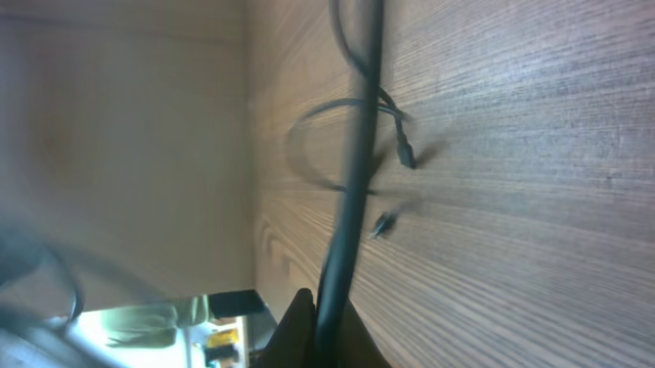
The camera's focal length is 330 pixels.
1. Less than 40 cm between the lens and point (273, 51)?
No.
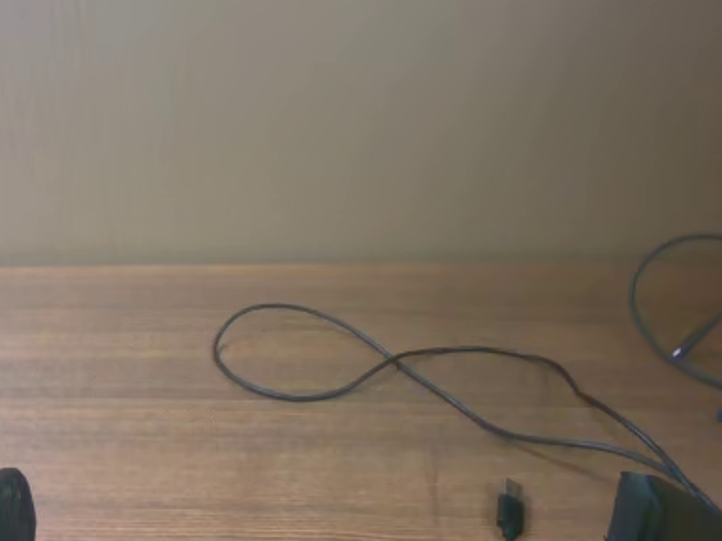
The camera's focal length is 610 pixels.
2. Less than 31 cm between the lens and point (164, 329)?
No.
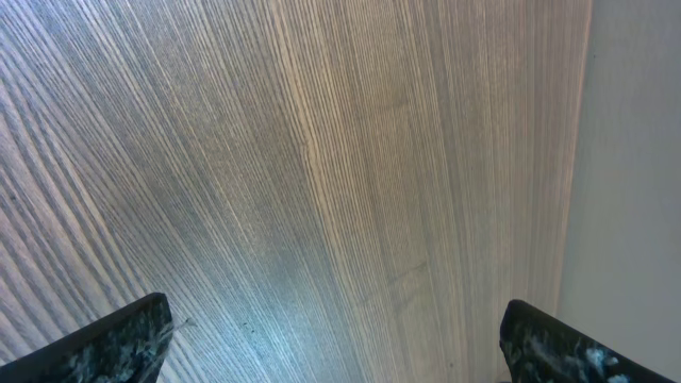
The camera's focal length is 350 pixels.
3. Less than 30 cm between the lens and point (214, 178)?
Yes.
